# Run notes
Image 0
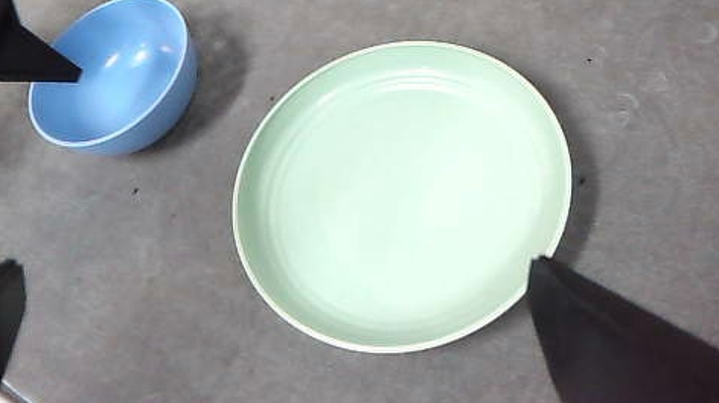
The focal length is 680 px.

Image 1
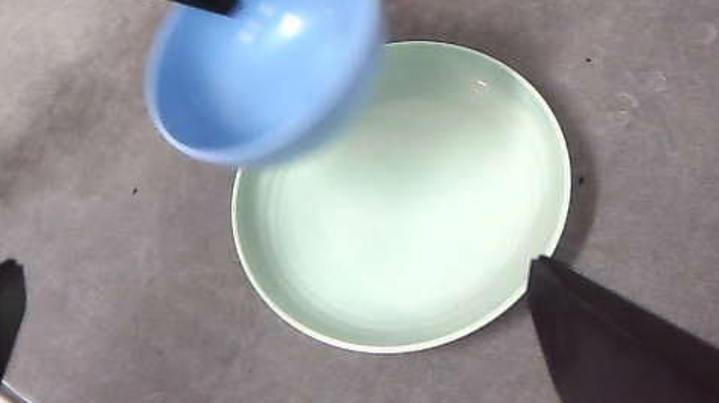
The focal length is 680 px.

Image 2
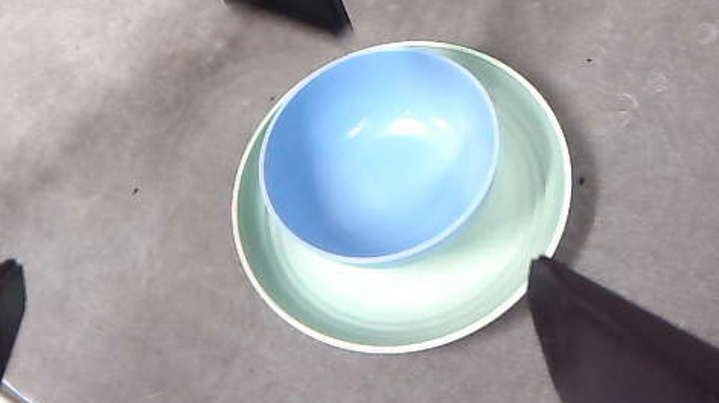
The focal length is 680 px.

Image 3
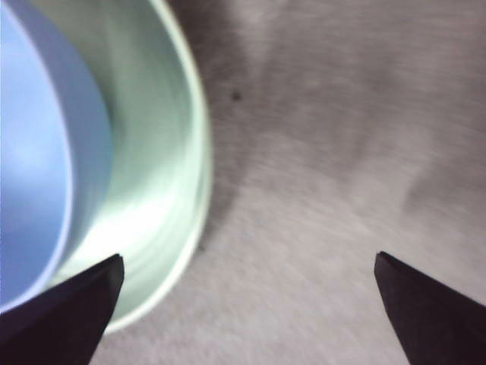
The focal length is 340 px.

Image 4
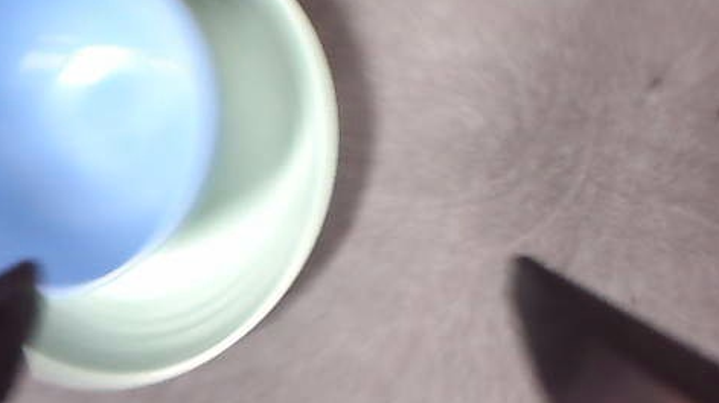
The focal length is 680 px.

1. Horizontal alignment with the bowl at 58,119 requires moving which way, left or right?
Going by the photo, left.
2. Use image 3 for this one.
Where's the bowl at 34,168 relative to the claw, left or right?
Left, judging by the image.
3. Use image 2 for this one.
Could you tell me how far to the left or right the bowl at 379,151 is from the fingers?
Probably 6.7 centimeters right.
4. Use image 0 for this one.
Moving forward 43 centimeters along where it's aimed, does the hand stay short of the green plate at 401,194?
No.
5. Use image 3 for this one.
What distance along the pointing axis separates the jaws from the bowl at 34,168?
6.3 centimeters.
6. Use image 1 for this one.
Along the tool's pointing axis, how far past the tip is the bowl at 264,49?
Approximately 29.8 centimeters.
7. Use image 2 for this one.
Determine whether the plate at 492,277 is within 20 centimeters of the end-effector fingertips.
No.
